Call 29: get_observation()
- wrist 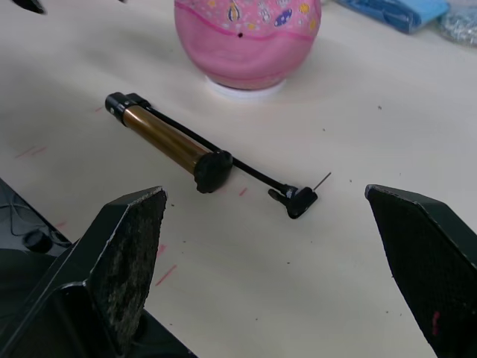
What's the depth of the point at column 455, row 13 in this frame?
0.521 meters
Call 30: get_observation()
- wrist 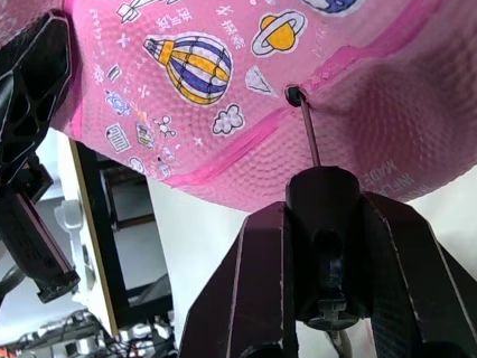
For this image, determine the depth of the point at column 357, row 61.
0.093 meters
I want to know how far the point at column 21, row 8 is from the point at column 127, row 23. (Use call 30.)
0.026 meters
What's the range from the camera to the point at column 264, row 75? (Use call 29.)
0.339 meters
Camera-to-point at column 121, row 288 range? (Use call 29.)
0.065 meters
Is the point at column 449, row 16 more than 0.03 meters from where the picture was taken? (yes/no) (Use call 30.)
Yes
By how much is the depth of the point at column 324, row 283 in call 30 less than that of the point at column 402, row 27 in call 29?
0.440 meters
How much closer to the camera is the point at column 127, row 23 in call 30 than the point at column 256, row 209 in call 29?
0.150 meters
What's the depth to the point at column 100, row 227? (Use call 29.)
0.065 meters
